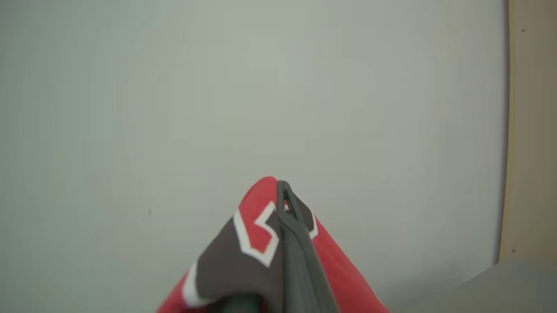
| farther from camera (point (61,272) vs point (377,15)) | point (377,15) |
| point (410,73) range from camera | 23.4 inches |
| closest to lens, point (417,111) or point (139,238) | point (139,238) |
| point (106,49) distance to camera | 16.1 inches |
